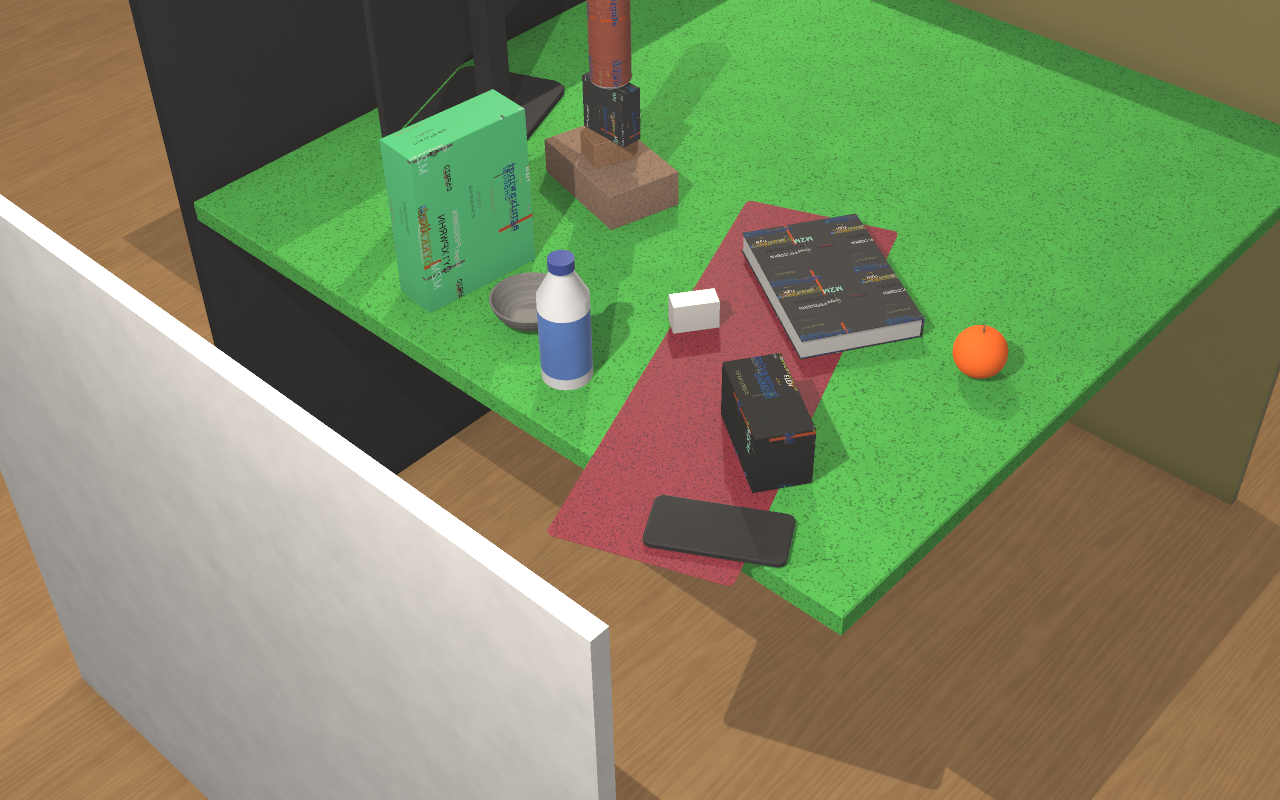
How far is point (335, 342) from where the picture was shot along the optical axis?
2.410 m

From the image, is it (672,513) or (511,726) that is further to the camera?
(672,513)

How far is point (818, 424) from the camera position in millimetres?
1741

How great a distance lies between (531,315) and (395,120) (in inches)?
12.51

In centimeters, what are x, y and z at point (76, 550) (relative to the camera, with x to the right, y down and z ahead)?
(-71.8, 19.2, 200.8)

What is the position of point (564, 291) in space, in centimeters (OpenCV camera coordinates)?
(-8.2, -11.8, 170.9)

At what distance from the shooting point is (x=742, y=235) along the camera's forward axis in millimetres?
2009

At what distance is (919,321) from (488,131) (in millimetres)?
546

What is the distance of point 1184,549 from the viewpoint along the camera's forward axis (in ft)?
8.265

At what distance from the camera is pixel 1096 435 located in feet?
8.920

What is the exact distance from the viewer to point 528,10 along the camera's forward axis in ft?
7.872

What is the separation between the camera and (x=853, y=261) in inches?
75.54

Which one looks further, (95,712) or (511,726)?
(95,712)

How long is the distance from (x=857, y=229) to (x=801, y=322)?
0.663 feet

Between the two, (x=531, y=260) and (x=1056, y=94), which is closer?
(x=531, y=260)

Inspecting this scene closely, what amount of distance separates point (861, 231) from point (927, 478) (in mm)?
413

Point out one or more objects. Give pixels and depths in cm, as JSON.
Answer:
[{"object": "monitor", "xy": [435, 50], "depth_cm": 203.4}, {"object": "phone", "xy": [719, 531], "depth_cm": 161.0}]

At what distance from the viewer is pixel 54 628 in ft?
7.964
